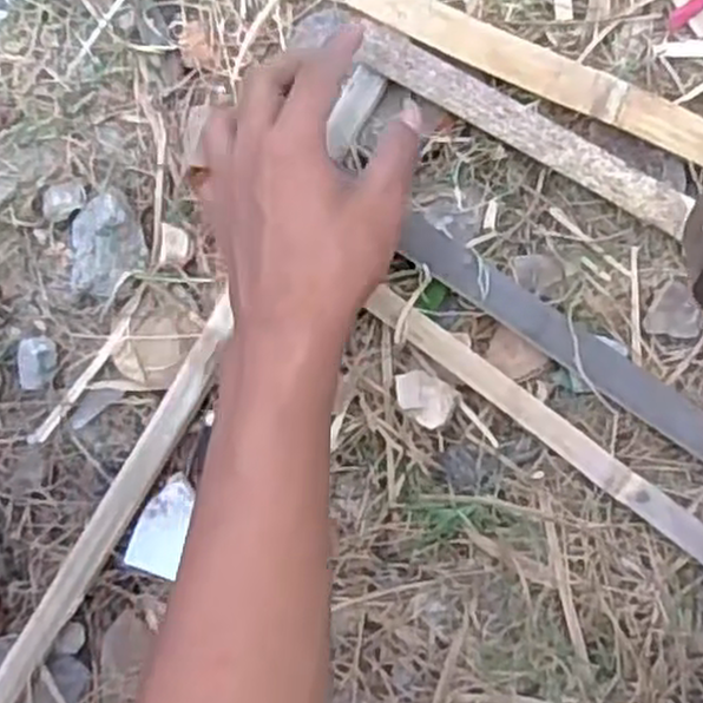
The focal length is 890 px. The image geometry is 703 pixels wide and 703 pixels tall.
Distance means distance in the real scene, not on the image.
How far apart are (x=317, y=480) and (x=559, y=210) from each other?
0.196 m

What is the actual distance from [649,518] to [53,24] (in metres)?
0.409

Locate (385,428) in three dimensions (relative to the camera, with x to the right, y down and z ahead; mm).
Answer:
(18, 38, 462)

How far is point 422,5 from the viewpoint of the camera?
16.92 inches

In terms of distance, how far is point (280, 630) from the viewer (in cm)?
31.6

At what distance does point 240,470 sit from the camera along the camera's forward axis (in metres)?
0.332

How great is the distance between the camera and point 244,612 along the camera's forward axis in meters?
0.313

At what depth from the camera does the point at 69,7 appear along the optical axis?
1.576 ft

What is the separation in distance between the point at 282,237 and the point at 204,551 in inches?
4.90

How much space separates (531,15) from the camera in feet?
1.453

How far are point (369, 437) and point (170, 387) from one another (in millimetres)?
108

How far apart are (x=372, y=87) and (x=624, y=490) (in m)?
0.236

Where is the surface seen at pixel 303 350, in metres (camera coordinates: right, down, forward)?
(-0.018, -0.002, 0.345)

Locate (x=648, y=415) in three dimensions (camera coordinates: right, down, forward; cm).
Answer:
(14.5, 3.0, 43.1)

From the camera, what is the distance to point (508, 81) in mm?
429

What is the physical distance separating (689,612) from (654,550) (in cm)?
3.5

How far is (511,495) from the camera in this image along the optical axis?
450mm

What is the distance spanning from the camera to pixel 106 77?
1.571 feet
